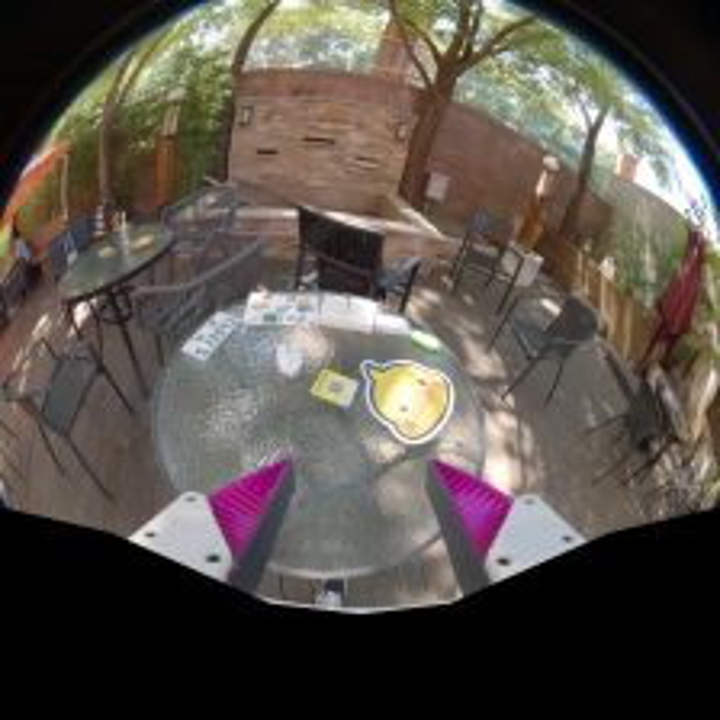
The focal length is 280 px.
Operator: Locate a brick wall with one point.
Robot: <323, 130>
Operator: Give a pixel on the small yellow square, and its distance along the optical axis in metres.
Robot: <332, 387>, 0.63 meters
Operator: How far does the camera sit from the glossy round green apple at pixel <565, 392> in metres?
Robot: glossy round green apple not found
